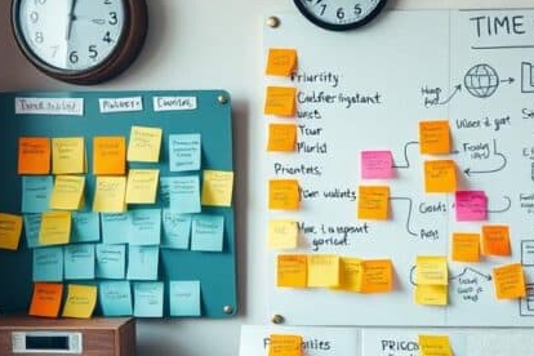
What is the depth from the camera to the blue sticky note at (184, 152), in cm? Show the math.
Edge pixels: (184, 133), (184, 171)
Actual span across the view ≈ 11.0 cm
Span in pixels = 171 − 133 = 38 px
Focal length ≈ 770 px
Distance from the camera = focal length × actual span / span in pixels = 770 × 11.0 / 38 = 222.9 cm
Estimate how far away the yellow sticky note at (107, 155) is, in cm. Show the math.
Edge pixels: (109, 136), (109, 175)
Actual span across the view ≈ 11.5 cm
Span in pixels = 175 − 136 = 39 px
Distance from the camera = focal length × actual span / span in pixels = 770 × 11.5 / 39 = 227.1 cm
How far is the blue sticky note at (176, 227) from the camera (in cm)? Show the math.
Edge pixels: (170, 210), (170, 249)
Actual span across the view ≈ 11.4 cm
Span in pixels = 249 − 210 = 39 px
Distance from the camera = focal length × actual span / span in pixels = 770 × 11.4 / 39 = 225.1 cm
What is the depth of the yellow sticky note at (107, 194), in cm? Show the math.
Edge pixels: (110, 175), (110, 213)
Actual span across the view ≈ 11.1 cm
Span in pixels = 213 − 175 = 38 px
Distance from the camera = focal length × actual span / span in pixels = 770 × 11.1 / 38 = 224.9 cm
